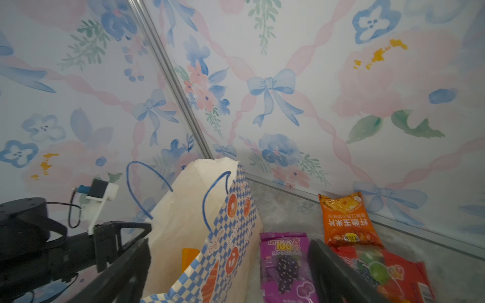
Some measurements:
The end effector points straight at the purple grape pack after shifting 12.4 cm right and 33.6 cm down.
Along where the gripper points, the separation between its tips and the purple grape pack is 16.0 cm.
